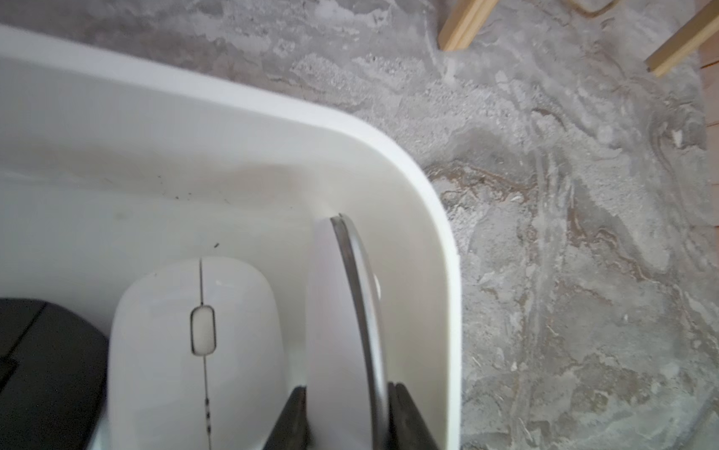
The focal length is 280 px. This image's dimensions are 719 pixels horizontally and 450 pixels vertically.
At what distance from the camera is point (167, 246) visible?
113 millimetres

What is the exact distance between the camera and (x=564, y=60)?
229 millimetres

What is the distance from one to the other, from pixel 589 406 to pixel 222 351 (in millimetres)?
289

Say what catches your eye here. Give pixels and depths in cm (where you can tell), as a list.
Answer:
- silver-edged mouse (345, 326)
- storage box (432, 220): 8.9 cm
- white mouse (195, 360): 9.2 cm

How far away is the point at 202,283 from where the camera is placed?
10.0 centimetres

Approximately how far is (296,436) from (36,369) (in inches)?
3.43

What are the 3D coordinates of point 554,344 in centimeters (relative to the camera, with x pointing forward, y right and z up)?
(21.6, 14.6, -8.5)

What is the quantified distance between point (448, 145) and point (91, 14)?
6.89 inches

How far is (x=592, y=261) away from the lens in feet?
0.785

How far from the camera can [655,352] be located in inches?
11.03

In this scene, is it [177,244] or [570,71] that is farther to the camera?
[570,71]

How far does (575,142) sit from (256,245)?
25.2 centimetres

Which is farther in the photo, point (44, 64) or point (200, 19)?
point (200, 19)

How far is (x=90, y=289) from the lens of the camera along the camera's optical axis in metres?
0.102

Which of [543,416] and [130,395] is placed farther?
[543,416]

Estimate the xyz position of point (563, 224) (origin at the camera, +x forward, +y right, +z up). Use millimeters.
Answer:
(224, 155, 0)

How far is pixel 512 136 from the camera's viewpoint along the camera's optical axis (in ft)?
0.665

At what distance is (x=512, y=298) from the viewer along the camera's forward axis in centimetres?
19.8
